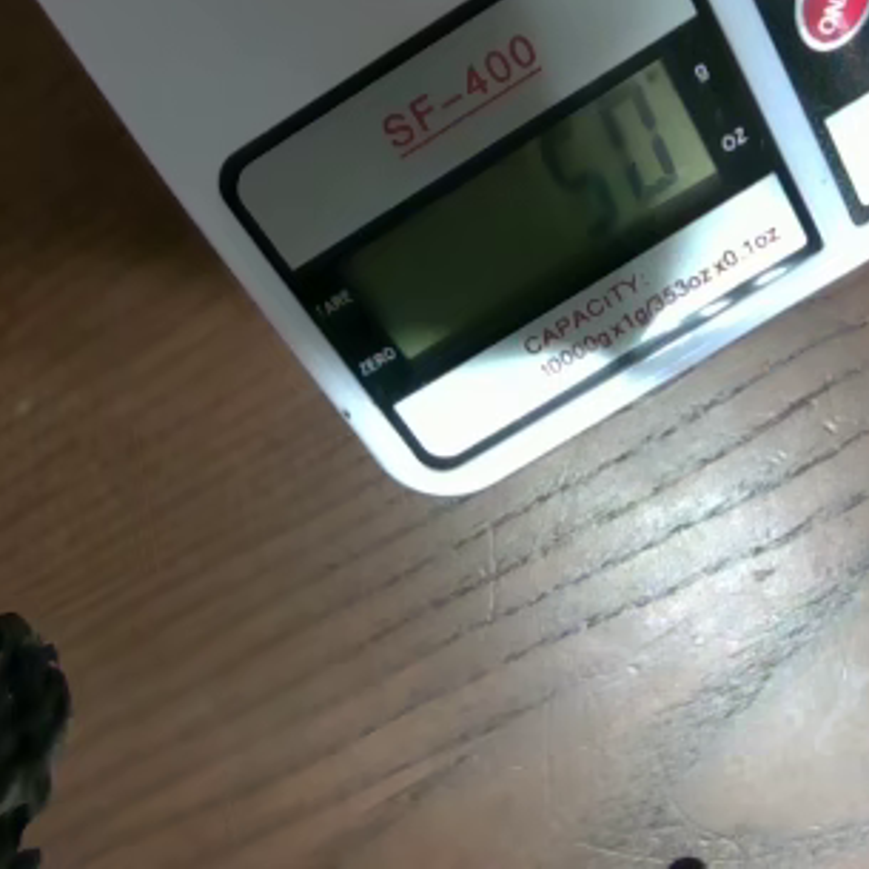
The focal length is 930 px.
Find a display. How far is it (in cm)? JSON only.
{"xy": [562, 209], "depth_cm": 13.0}
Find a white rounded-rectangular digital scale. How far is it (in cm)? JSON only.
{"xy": [548, 89], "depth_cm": 12.4}
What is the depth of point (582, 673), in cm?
17.3
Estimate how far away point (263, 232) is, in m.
0.127
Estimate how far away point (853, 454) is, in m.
0.164
